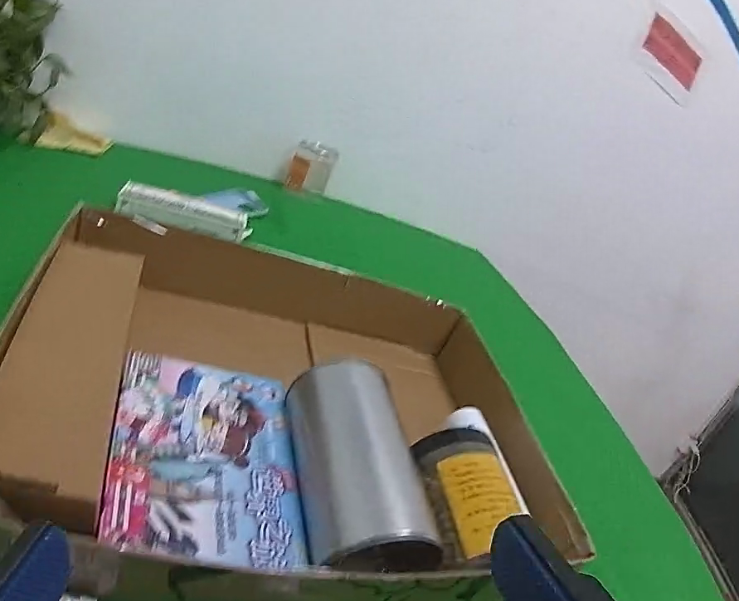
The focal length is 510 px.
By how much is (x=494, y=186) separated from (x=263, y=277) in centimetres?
83.7

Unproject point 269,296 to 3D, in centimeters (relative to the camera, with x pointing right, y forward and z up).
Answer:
(-11.0, 55.8, 0.5)

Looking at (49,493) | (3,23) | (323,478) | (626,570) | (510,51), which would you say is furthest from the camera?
(510,51)

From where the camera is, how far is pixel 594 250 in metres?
1.419

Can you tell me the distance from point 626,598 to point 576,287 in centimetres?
114.6

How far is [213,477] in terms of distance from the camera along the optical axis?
0.972 ft

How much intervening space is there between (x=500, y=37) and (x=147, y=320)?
3.219 feet

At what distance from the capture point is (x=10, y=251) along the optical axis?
0.467 m

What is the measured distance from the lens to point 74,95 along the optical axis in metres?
0.823

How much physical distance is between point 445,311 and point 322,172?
51.5 centimetres

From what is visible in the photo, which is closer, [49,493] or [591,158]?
[49,493]

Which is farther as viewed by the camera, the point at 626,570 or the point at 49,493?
the point at 626,570

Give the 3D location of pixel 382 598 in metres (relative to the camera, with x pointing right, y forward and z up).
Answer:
(0.014, 0.279, -0.183)

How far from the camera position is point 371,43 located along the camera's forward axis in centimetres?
95.5

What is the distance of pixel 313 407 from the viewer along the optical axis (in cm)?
36.9

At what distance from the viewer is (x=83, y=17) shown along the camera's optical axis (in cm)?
74.8

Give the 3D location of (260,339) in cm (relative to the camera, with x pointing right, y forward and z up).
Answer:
(-11.3, 52.0, -4.0)

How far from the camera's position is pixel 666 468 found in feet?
7.689

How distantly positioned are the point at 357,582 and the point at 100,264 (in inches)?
12.70

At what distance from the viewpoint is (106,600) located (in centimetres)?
22.7

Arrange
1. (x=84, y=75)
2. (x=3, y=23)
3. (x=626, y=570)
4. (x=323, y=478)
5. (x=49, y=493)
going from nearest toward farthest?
(x=49, y=493) → (x=323, y=478) → (x=626, y=570) → (x=3, y=23) → (x=84, y=75)

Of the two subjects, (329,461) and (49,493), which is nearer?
(49,493)

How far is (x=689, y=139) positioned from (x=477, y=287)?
97.2 centimetres
